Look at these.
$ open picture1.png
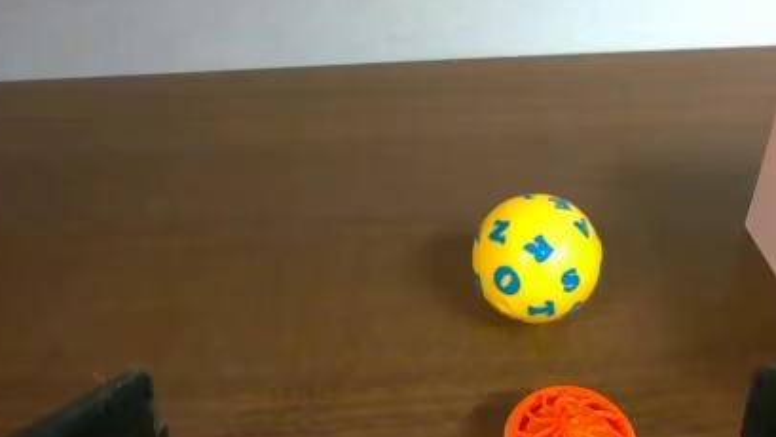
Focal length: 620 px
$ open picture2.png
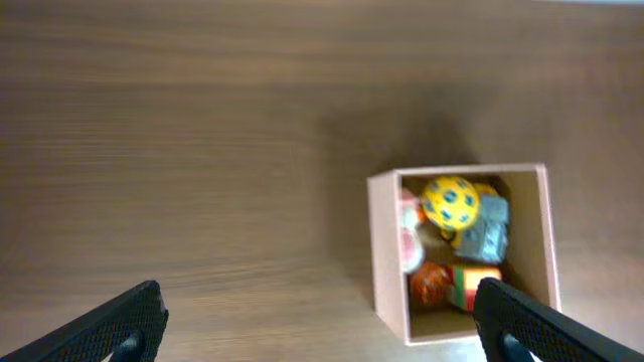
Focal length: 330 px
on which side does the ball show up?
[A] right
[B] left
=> [A] right
